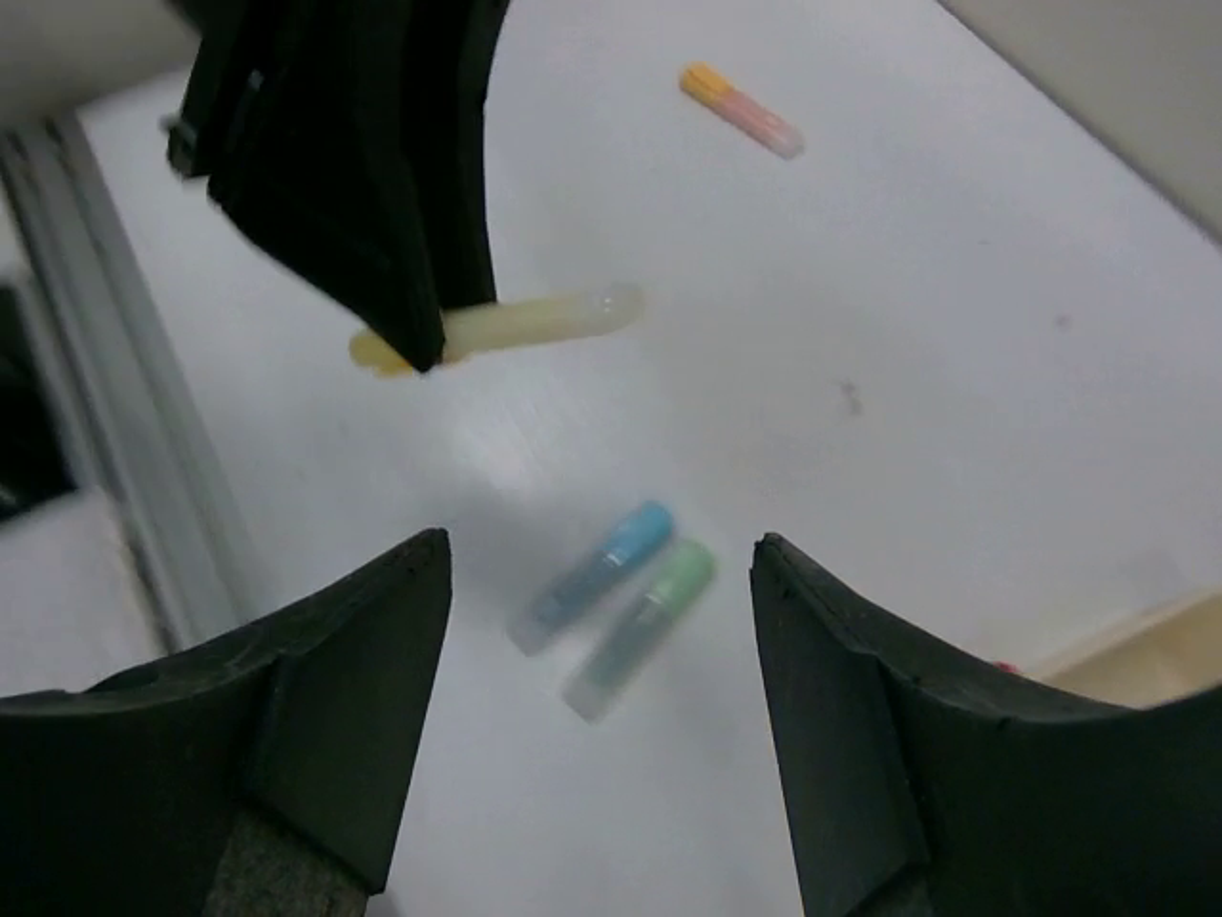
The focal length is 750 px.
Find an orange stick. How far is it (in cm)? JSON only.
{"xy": [743, 107], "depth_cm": 60.2}
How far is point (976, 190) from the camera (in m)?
0.57
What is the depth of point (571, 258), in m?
0.55
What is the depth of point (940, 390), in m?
0.50
